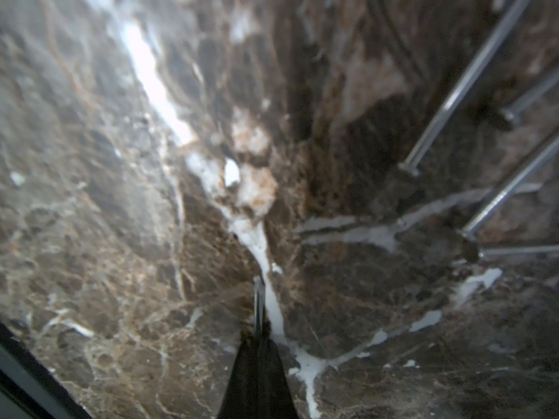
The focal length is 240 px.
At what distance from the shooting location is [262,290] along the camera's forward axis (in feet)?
0.27

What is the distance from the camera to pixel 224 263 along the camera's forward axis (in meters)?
0.07

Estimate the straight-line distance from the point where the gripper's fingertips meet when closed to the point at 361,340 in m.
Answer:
0.04

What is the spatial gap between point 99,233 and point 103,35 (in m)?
0.05

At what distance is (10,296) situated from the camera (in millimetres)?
69

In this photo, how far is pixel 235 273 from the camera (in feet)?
0.25

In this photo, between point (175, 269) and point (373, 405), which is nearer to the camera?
point (175, 269)

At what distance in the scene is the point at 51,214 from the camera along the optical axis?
0.06 meters

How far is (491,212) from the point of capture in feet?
0.25

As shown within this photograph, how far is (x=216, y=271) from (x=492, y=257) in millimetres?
92

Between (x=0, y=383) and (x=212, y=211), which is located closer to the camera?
(x=212, y=211)

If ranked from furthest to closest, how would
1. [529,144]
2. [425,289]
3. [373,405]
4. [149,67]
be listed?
[373,405] → [425,289] → [529,144] → [149,67]

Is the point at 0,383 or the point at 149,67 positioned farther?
the point at 0,383

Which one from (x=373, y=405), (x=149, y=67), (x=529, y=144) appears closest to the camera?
(x=149, y=67)

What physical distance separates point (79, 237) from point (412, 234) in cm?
10.1

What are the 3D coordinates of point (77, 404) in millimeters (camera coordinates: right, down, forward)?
(-98, 89, 102)

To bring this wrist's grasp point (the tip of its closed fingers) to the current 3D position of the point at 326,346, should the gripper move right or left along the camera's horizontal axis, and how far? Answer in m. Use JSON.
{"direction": "right", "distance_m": 0.029}

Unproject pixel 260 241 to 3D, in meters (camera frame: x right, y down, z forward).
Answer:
(-0.006, 0.009, 0.072)

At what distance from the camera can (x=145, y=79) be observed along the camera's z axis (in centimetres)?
4.9

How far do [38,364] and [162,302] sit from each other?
6.6cm

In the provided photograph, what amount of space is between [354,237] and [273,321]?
43mm

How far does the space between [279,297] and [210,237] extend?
1.30 inches

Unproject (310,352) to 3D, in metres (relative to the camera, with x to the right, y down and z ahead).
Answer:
(0.013, 0.057, 0.100)

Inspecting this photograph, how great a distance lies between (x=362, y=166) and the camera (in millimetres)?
65

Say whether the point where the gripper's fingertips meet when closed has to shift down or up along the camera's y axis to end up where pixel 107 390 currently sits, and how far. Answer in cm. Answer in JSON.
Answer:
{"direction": "down", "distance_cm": 2.6}

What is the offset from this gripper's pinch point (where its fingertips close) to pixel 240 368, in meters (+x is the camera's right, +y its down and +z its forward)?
(-0.003, -0.005, -0.020)

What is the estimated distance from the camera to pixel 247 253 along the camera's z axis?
0.240 ft
